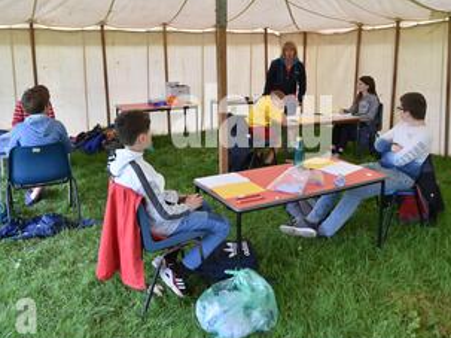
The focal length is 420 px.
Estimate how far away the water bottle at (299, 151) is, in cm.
278.3
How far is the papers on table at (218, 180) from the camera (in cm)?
268.6
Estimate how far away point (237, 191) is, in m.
2.503
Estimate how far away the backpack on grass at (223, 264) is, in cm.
244.8
